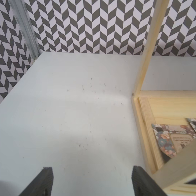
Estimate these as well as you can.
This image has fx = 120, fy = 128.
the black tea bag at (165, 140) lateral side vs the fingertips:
right
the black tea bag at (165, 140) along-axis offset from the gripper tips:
0.098 m
